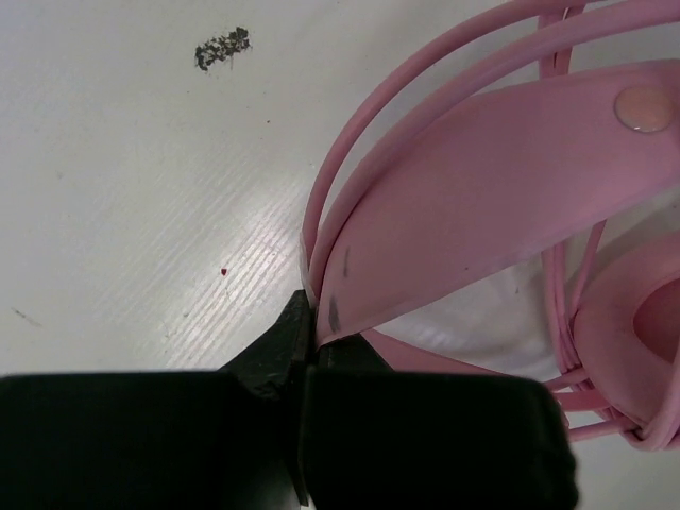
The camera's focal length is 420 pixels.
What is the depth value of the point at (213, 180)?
0.211m
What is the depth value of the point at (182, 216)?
0.214m
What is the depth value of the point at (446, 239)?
0.092m
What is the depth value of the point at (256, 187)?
0.212m
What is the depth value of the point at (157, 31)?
0.199m
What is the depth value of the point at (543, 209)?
0.087m
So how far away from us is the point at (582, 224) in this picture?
0.085m
